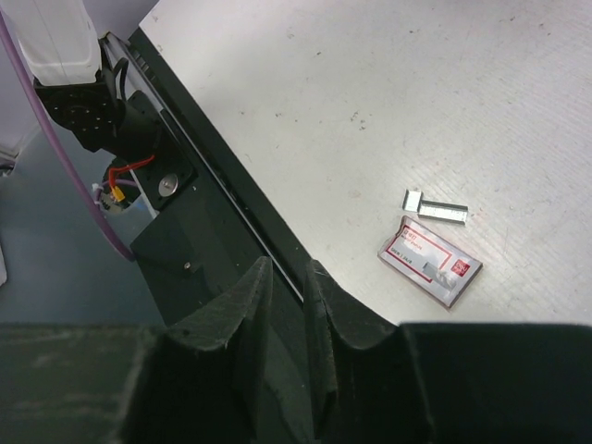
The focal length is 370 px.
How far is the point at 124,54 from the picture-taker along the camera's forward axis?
0.577 m

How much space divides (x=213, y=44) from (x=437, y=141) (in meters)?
0.336

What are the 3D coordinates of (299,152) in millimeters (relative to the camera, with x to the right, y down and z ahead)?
(5, -69, 369)

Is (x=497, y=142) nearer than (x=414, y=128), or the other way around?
(x=497, y=142)

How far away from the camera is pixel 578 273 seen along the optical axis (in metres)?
0.237

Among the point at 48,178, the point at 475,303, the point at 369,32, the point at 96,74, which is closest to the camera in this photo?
the point at 475,303

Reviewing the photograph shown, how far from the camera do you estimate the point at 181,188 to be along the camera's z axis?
1.396 feet

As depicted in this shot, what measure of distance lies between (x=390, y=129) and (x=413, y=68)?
0.211ft

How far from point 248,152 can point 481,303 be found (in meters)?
0.269

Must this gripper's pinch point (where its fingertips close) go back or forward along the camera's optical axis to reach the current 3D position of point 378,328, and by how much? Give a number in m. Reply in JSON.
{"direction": "back", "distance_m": 0.072}

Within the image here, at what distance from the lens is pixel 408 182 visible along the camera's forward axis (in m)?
0.308

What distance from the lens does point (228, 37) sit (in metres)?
0.474

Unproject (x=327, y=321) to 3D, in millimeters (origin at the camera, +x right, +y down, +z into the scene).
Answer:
(8, 24, 85)

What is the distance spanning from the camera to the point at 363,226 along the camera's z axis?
31.5 cm

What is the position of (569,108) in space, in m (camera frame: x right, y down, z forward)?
(0.205, -0.083, 0.268)

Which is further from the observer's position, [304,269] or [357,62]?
[357,62]

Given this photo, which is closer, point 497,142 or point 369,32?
point 497,142

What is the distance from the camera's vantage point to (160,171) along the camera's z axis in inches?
17.45

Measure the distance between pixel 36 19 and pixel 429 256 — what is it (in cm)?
36.4

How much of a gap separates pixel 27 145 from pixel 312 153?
0.572 meters

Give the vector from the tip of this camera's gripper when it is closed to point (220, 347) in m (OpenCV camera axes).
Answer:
(-0.009, 0.002, -0.090)

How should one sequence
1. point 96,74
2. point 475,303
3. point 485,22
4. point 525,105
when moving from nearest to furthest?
1. point 475,303
2. point 525,105
3. point 485,22
4. point 96,74

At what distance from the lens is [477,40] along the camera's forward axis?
316 millimetres

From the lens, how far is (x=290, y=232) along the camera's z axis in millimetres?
349

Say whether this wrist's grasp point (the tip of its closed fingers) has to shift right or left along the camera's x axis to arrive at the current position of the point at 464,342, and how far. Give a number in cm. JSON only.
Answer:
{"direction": "right", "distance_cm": 1.8}

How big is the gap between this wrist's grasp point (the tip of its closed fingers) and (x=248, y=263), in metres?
0.216
